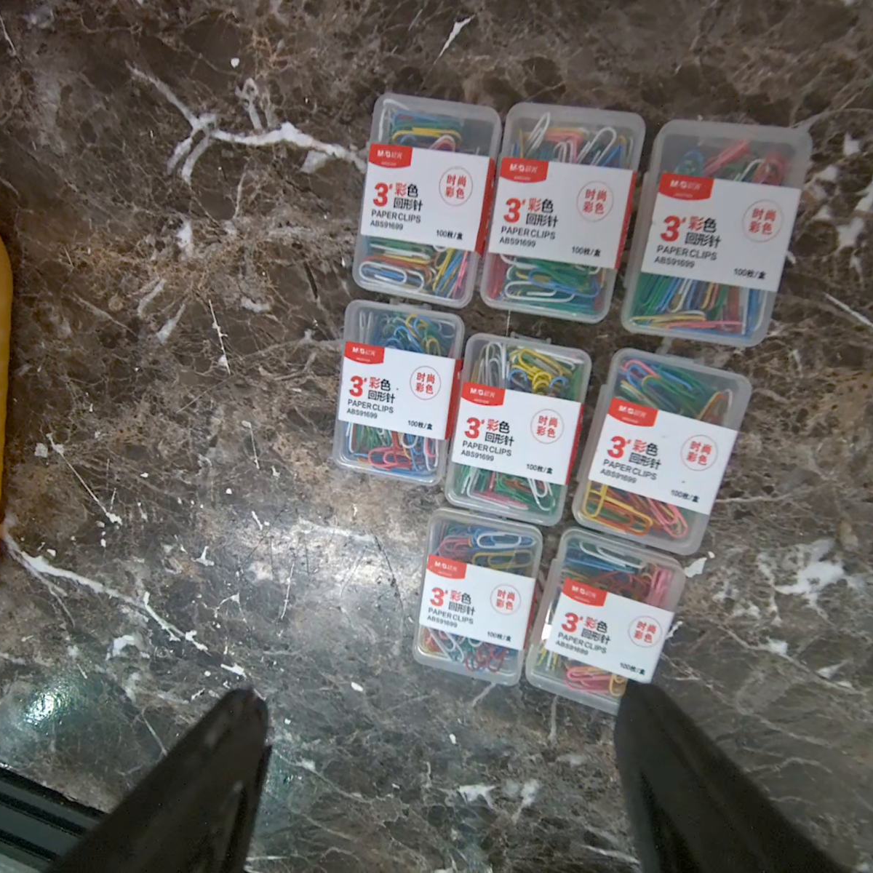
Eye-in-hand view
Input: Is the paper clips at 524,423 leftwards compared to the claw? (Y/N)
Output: N
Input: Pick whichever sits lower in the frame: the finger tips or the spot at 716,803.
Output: In the frame, the spot at 716,803 appears lower than the finger tips.
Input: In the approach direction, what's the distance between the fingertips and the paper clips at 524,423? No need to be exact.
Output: Counting only the direction the gripper points, the paper clips at 524,423 is ahead of the jaw tips by 12 centimetres.
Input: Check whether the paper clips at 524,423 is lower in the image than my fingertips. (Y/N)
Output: N.
